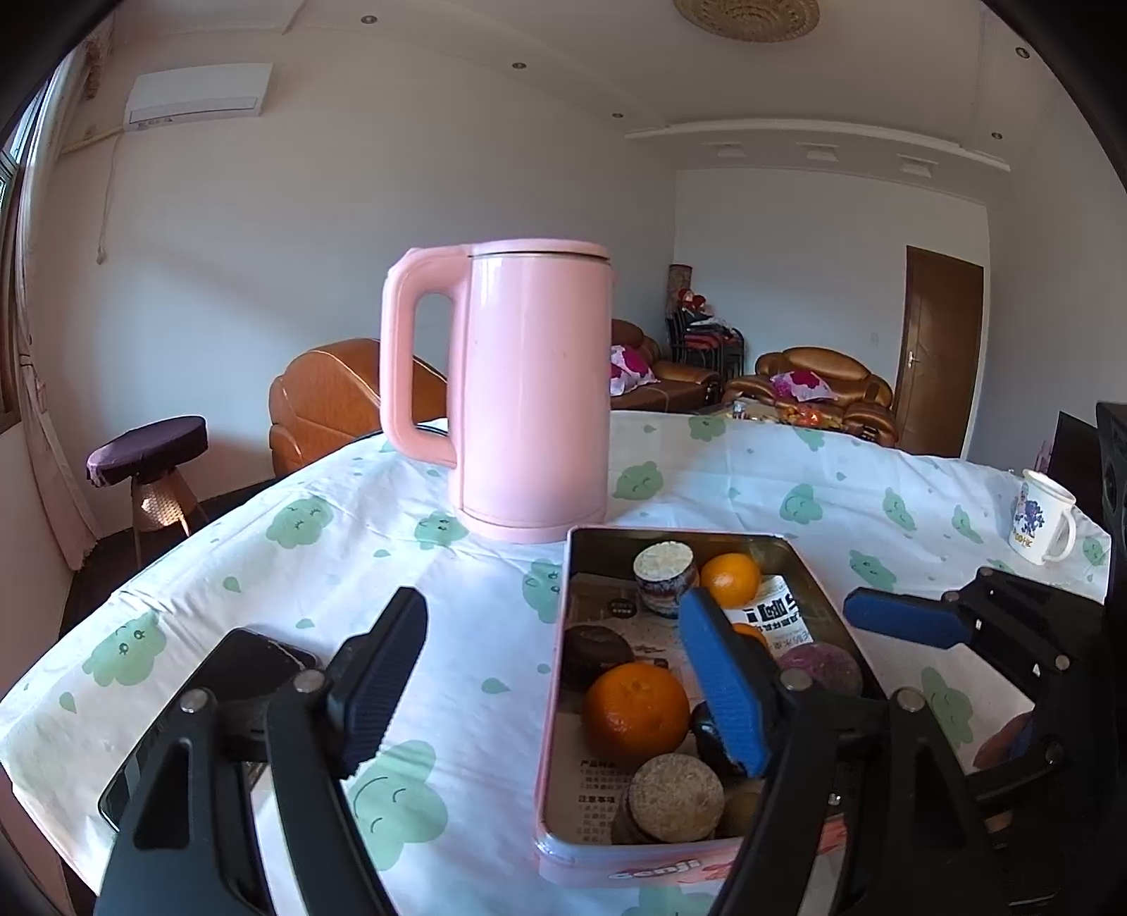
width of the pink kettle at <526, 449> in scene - 17.4 cm
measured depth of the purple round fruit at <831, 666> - 14.2 cm
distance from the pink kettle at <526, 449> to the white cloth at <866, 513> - 36.9 cm
